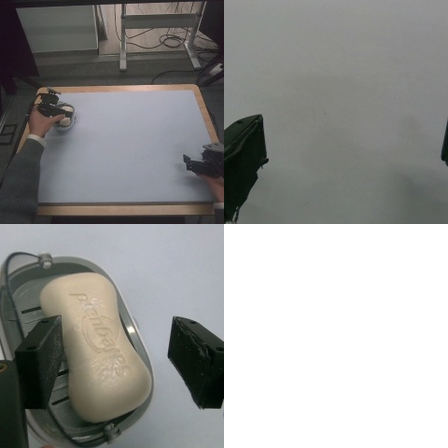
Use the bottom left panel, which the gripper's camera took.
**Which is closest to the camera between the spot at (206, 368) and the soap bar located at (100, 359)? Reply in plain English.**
The spot at (206, 368) is nearer the lens.

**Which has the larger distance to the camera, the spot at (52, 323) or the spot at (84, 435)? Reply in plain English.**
The spot at (84, 435) is further away.

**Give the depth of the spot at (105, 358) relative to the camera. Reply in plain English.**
The depth is 5 in.

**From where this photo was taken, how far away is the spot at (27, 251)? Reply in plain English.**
It's about 7 in away.

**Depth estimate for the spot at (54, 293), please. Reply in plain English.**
Roughly 5 in from the viewpoint.

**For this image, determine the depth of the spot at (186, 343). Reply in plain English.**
It's roughly 4 in from the lens.

